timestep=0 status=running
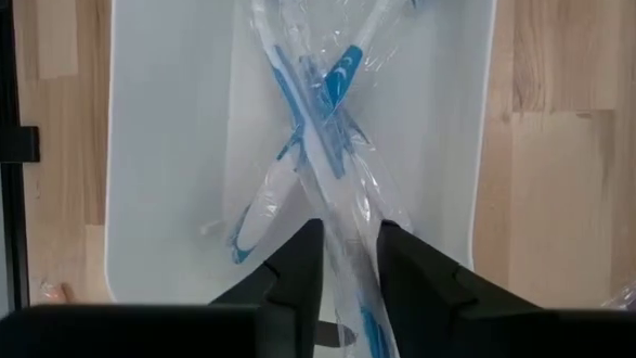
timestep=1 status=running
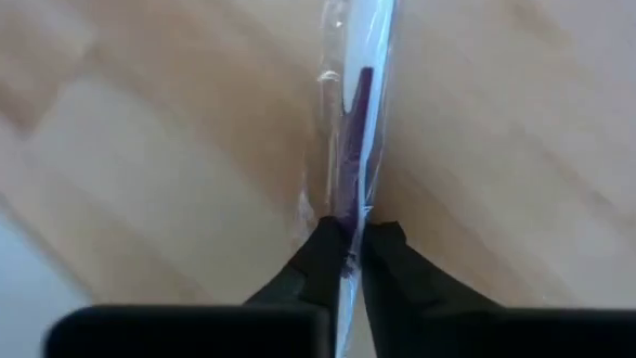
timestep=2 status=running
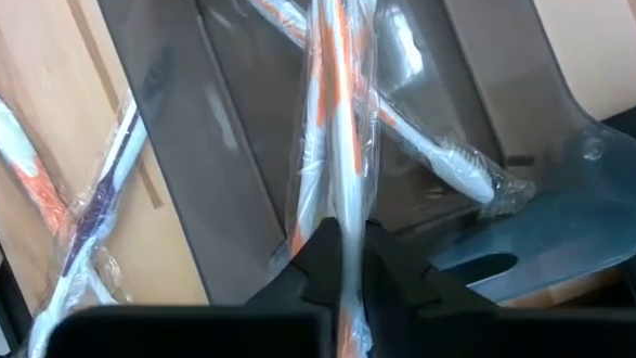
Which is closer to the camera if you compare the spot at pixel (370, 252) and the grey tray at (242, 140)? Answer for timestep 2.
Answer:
spot at pixel (370, 252)
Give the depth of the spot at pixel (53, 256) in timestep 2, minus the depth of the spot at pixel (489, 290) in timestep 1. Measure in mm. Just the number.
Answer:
99
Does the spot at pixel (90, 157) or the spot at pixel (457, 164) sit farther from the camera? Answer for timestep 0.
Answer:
spot at pixel (90, 157)
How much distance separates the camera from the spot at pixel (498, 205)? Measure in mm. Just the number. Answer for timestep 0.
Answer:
176
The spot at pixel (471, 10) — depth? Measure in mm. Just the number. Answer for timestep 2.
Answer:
174
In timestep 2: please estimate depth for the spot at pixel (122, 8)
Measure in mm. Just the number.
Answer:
193
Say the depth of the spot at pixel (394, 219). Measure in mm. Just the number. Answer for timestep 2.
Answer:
180
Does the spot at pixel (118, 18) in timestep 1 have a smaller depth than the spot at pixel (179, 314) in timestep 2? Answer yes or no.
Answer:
No
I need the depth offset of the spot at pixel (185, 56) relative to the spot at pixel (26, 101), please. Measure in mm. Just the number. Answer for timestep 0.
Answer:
-81
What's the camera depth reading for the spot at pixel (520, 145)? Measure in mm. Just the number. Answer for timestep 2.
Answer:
174
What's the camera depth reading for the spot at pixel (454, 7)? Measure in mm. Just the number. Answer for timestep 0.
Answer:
173
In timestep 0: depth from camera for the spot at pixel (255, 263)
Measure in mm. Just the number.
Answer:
186
